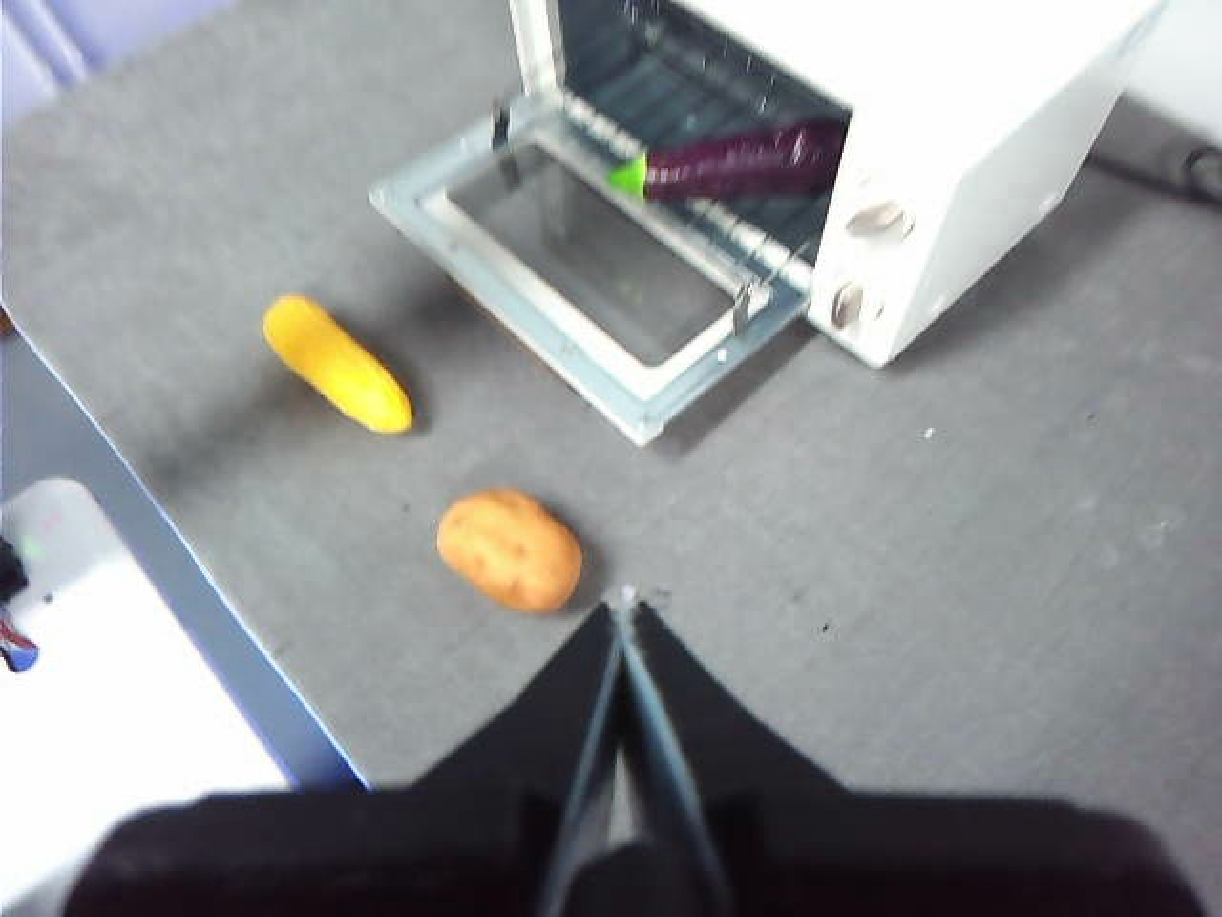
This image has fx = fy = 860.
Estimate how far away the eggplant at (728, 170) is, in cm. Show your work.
True span ~ 3.6 cm
Edge pixels: (723, 137), (733, 195)
Span in pixels = sqrt((733 - 723)**2 + (195 - 137)**2) = 59 px
Distance = focal length * true span / span in pixels = 860 * 3.6 / 59 = 52.5 cm
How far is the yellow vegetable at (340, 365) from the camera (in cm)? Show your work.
True span ~ 4.1 cm
Edge pixels: (317, 390), (359, 346)
Span in pixels = sqrt((359 - 317)**2 + (390 - 346)**2) = 61 px
Distance = focal length * true span / span in pixels = 860 * 4.1 / 61 = 57.8 cm
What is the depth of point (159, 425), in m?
0.600
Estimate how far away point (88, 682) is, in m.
0.516
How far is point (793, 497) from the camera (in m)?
0.565
